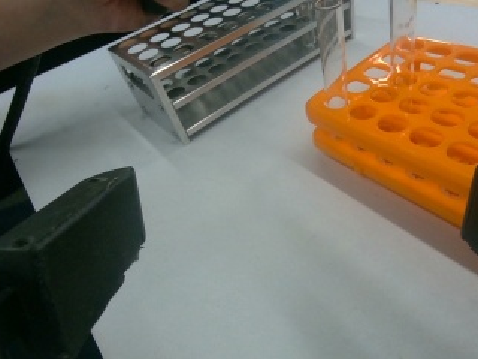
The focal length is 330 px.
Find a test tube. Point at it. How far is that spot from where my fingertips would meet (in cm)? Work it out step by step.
Where the fingertips would meet: at (304, 198), depth ≈ 11.2 cm
Test tube: at (335, 86), depth ≈ 21.0 cm
Forward = object depth - fingertip depth = 21.0 - 11.2 = 9.8 cm
Right of the fingertips ≈ 2.8 cm
Down from the fingertips ≈ -6.7 cm
Straight-line distance = √(forward² + right² + down²) = √(9.8² + 2.8² + (-6.7)²) = 12.2 cm
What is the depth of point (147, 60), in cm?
27.3
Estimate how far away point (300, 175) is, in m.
0.250
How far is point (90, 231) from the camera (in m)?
0.068
